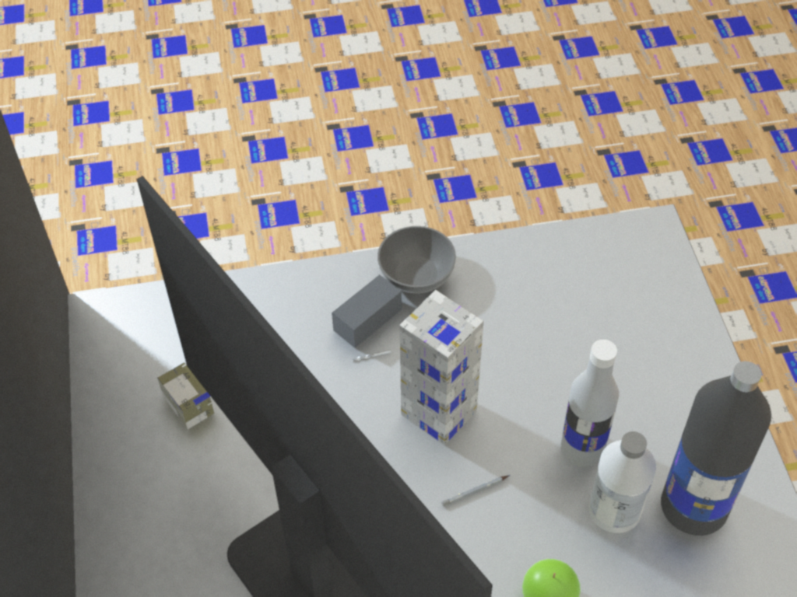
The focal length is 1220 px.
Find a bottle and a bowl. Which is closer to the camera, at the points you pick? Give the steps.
Bottle: pixel (591, 408), depth ≈ 150.1 cm
Bowl: pixel (416, 259), depth ≈ 182.2 cm
Depths: 150.1 < 182.2
Closer to the camera: bottle
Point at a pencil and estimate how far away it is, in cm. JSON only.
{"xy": [473, 490], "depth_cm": 158.6}
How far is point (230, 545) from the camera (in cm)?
154.0
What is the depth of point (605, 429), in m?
1.546
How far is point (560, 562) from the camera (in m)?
1.474
